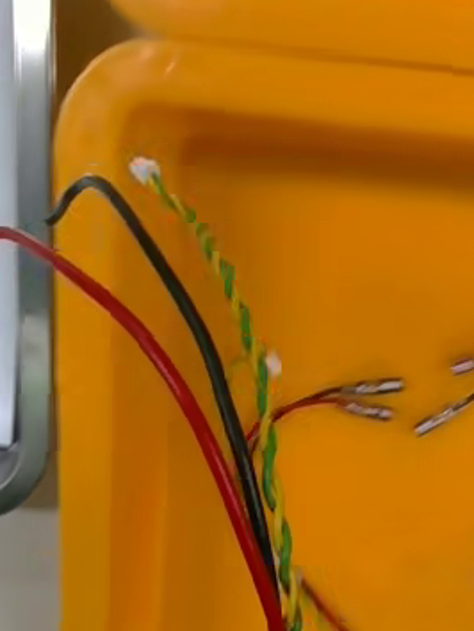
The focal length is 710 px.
The camera is separated from point (20, 622) by 304 mm.
The estimated depth of point (303, 278) from the camera is 257 mm.
The distance separating point (100, 268) and point (382, 519) is roughly 151 mm.
The z-distance from the camera to point (73, 47) is 252 mm.
The camera sees point (382, 519) at a depth of 270 mm.
Of point (100, 268) and point (302, 507), the more distant from the viewpoint is point (302, 507).
